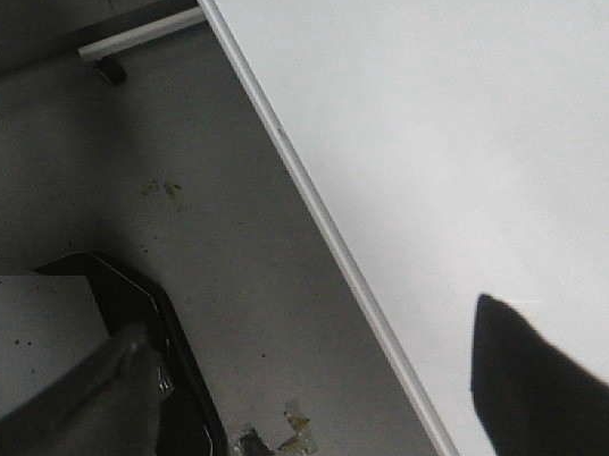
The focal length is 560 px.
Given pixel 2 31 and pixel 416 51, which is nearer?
pixel 416 51

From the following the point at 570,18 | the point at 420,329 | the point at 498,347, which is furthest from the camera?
the point at 420,329

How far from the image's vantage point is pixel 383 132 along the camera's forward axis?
394 millimetres

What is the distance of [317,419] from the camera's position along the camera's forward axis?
1.04m

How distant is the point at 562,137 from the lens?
0.31m

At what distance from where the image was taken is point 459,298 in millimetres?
375

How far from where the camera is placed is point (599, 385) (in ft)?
0.28

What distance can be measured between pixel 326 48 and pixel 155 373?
1.147 ft

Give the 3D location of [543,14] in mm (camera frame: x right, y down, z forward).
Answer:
(129, -116, 300)

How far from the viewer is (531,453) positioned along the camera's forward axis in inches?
3.57

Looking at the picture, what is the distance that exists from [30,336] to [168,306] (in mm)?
385

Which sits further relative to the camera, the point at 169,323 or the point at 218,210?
the point at 218,210

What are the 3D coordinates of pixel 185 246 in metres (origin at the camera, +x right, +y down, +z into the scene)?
(-0.237, 0.037, 1.121)

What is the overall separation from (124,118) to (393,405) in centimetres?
79.9

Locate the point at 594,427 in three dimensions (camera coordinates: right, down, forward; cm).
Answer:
(3.7, 2.5, 7.3)

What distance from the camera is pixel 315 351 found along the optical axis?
3.536ft

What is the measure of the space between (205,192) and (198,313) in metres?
0.25

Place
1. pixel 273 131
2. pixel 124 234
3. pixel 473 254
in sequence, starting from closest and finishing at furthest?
pixel 473 254 < pixel 273 131 < pixel 124 234

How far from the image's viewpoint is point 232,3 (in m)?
0.49

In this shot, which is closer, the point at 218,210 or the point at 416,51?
the point at 416,51

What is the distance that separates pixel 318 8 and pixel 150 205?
803mm

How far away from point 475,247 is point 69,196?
966 mm

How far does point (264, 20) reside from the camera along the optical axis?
1.508 feet
